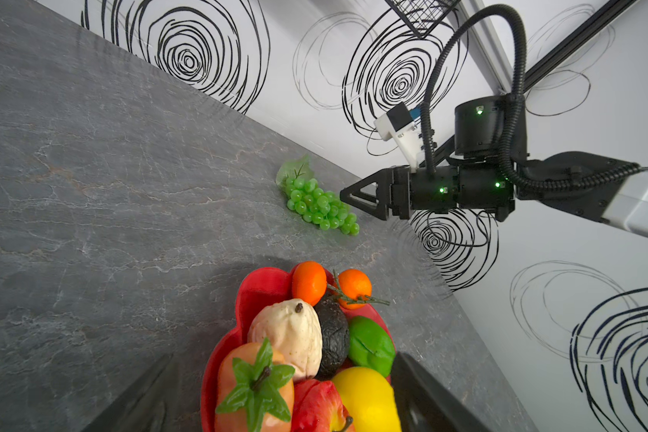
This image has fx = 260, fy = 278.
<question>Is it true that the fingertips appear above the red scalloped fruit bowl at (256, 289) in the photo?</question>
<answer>no</answer>
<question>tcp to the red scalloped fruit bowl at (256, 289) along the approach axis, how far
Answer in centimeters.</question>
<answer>12.9 cm</answer>
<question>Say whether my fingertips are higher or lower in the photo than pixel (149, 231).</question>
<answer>lower</answer>
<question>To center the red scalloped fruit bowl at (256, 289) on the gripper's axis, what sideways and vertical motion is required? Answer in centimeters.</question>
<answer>left 2.7 cm / down 8.0 cm</answer>
